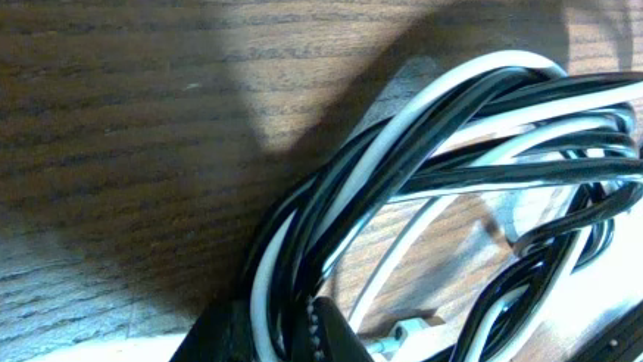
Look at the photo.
* **farther-by the point at (524, 309) vs the point at (109, 147):** 83 mm
* **d(the point at (264, 305), the point at (524, 309)):** 90 mm
* **z offset the point at (496, 243) from the point at (12, 106):** 125 mm
* **the point at (334, 259) depth:** 90 mm
* **distance between the point at (496, 243) and the point at (109, 147):** 148 mm
